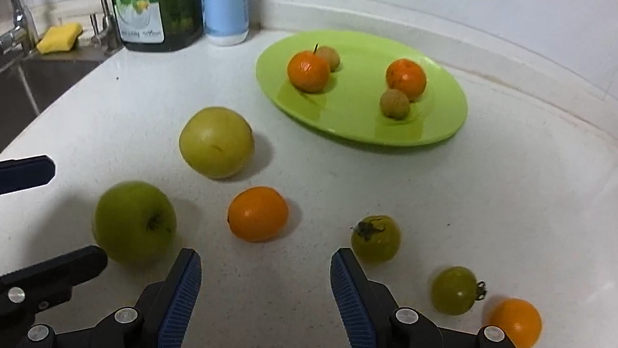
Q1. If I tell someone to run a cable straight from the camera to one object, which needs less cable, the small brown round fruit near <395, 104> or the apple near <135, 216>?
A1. The apple.

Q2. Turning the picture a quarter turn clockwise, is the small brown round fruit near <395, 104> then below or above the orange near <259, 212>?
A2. Below.

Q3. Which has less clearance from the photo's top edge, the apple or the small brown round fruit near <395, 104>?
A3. The small brown round fruit.

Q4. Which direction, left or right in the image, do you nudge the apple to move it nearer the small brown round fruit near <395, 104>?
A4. Right.

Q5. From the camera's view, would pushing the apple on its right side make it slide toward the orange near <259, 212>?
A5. No.

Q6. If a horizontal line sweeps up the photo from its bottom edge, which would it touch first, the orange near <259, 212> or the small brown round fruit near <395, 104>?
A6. The orange.

